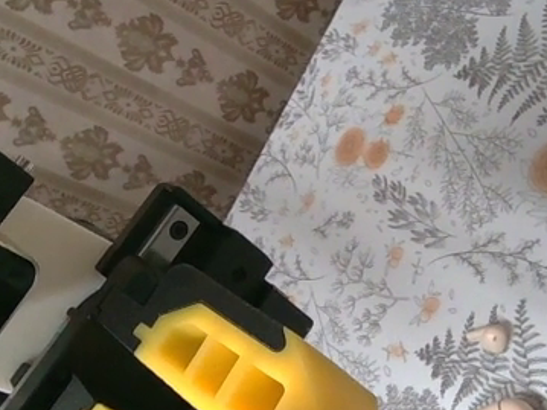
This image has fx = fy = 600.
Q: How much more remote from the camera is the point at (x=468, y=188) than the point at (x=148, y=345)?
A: 30.9 centimeters
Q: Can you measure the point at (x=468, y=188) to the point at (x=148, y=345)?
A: 35.9 centimeters
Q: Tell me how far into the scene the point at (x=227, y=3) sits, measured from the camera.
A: 70.4 centimeters
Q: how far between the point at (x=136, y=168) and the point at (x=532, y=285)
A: 48.9 centimeters
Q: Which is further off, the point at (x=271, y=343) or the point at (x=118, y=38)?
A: the point at (x=118, y=38)
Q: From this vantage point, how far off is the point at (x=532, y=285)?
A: 38.2 centimeters
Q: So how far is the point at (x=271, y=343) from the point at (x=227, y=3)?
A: 63.7 centimeters
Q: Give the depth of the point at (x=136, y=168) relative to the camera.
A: 72.6 centimeters
